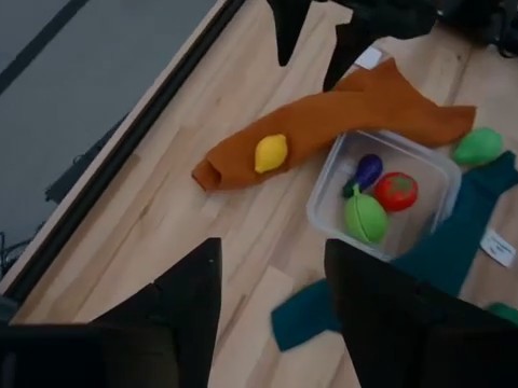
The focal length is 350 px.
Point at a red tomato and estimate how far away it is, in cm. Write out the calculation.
Position in the image: (395, 192)
Opposite edges: (382, 206), (410, 177)
Size in the image = sqrt((410 - 382)^2 + (206 - 177)^2) = 40 px
True size ≈ 5.4 cm
Depth = focal length * true size / size in the image = 350 * 5.4 / 40 = 47.3 cm
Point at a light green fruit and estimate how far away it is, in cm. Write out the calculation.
Position in the image: (366, 216)
Opposite edges: (345, 218), (386, 218)
Size in the image = 386 - 345 = 41 px
True size ≈ 5.3 cm
Depth = focal length * true size / size in the image = 350 * 5.3 / 41 = 45.2 cm
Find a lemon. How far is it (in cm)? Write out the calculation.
Position in the image: (273, 149)
Opposite edges: (271, 136), (271, 169)
Size in the image = 169 - 136 = 33 px
True size ≈ 4.7 cm
Depth = focal length * true size / size in the image = 350 * 4.7 / 33 = 49.8 cm
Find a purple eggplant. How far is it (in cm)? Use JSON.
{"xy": [368, 170], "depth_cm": 49.3}
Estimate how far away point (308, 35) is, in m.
0.61
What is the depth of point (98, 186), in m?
0.48
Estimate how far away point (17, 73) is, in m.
1.57
